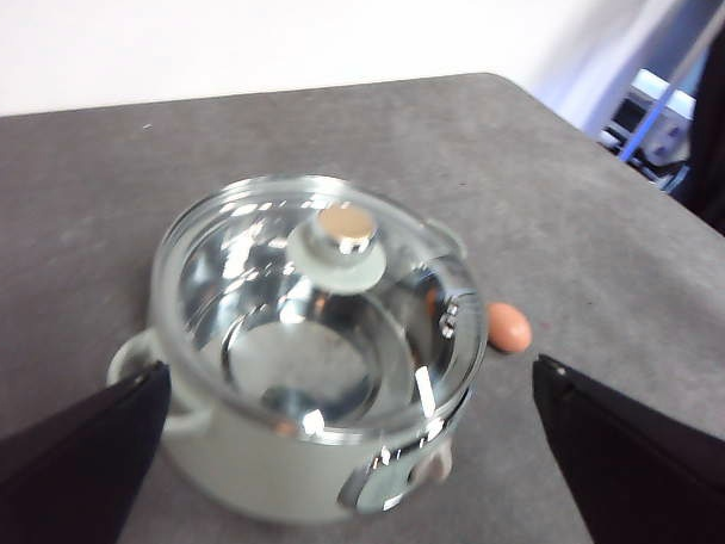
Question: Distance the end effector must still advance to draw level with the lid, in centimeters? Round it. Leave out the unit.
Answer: 34

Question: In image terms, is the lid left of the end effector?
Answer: Yes

